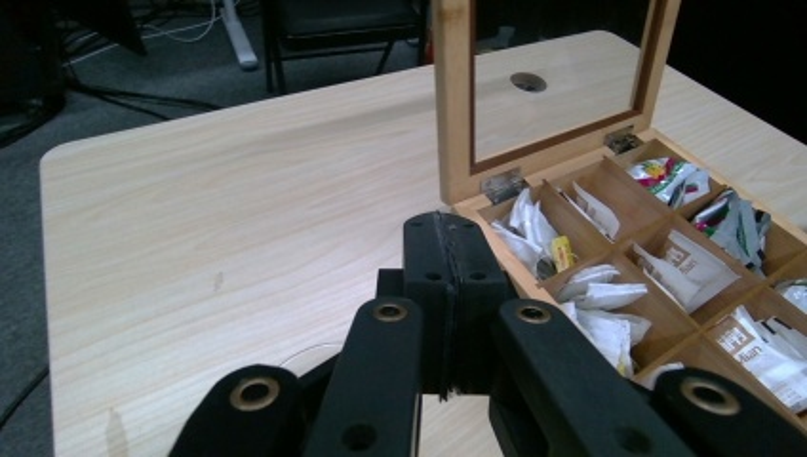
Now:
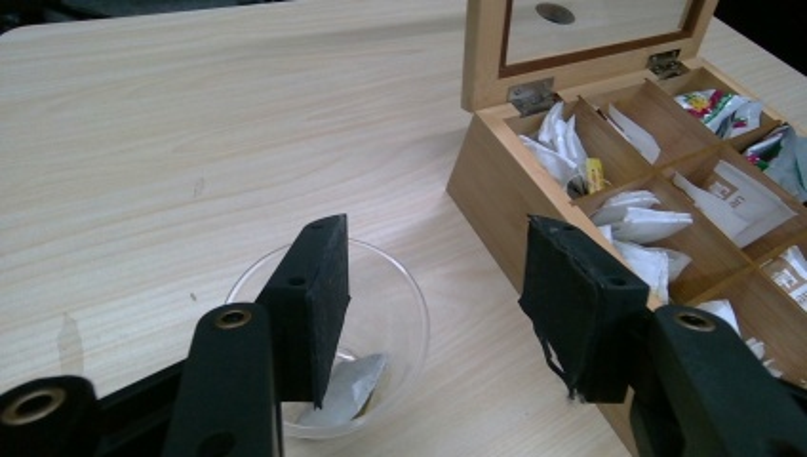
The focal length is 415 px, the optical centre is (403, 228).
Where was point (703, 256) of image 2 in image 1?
[661, 320]
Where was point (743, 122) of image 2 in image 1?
[694, 187]
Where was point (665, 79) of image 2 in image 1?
[621, 152]
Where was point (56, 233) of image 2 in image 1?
[99, 334]
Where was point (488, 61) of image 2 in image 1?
[459, 162]
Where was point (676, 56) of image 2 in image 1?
[631, 130]
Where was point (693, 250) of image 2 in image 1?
[652, 315]
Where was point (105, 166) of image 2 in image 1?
[137, 268]
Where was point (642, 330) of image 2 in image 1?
on the gripper
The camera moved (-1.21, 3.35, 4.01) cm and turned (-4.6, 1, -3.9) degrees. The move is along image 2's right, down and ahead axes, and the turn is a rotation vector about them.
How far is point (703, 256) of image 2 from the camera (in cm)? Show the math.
Same point in image 1: (661, 320)
Lens distortion: small
With the camera's turn undone = (661, 320) rotated by (4.6, -1, 3.9) degrees = (642, 301)
Disparity in x = 642 − 703 = -61 px
Pixels from centre = 642 − 403 = 239 px
Depth = (focal length × move right − pixels from centre × move ahead) / disparity = (415 × (-1.21) − 239 × 4.01) / (-61) = (-502.15 − 958.39) / (-61) = -1460.54 / (-61) = 23.9 cm
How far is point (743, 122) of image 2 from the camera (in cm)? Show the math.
Same point in image 1: (694, 187)
Lens distortion: small
With the camera's turn undone = (694, 187) rotated by (4.6, -1, 3.9) degrees = (689, 173)
Disparity in x = 689 − 743 = -54 px
Pixels from centre = 689 − 403 = 286 px
Depth = (focal length × move right − pixels from centre × move ahead) / disparity = (415 × (-1.21) − 286 × 4.01) / (-54) = (-502.15 − 1146.86) / (-54) = -1649.01 / (-54) = 30.5 cm
